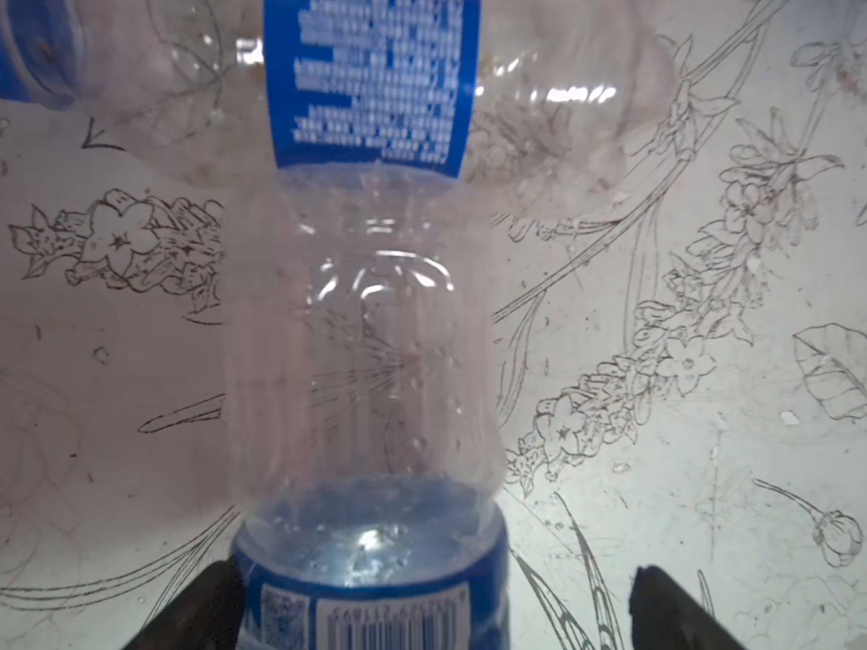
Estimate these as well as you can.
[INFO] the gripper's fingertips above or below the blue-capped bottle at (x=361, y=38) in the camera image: below
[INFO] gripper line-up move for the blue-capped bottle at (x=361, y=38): 1.5 centimeters left / 9.1 centimeters up
